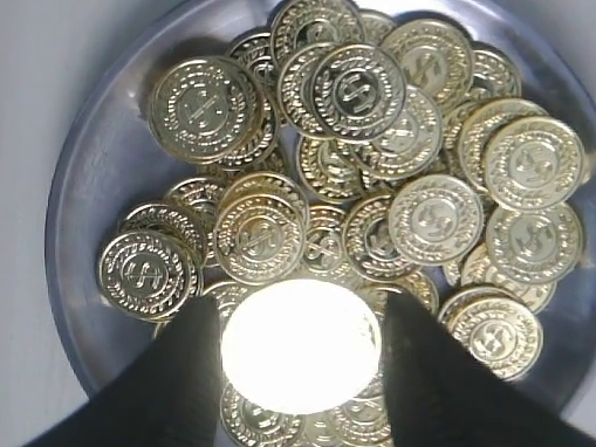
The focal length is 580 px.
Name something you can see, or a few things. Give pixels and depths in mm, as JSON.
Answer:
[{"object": "plate", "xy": [94, 162], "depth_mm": 204}, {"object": "gold coins", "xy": [433, 215], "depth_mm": 210}]

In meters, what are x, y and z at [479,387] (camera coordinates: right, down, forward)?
(0.025, 0.023, 0.084)

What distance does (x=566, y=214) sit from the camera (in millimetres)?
210

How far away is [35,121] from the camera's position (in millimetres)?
207

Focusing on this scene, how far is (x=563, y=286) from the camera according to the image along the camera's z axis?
0.218 metres

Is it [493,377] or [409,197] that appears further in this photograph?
[409,197]

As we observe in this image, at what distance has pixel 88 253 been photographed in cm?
21.2

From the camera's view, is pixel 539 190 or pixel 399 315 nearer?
pixel 399 315

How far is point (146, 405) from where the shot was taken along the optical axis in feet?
0.260

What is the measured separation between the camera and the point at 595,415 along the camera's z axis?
23.1 centimetres

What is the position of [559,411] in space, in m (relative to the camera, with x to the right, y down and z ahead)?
(0.096, 0.068, 0.220)

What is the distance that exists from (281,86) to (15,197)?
10.6 cm

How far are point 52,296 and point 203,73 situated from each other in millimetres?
96

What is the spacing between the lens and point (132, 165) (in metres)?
0.207

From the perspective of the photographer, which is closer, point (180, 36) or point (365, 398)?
point (180, 36)

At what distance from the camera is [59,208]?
204 mm

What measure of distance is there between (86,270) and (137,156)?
46 millimetres

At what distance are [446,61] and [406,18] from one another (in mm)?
20
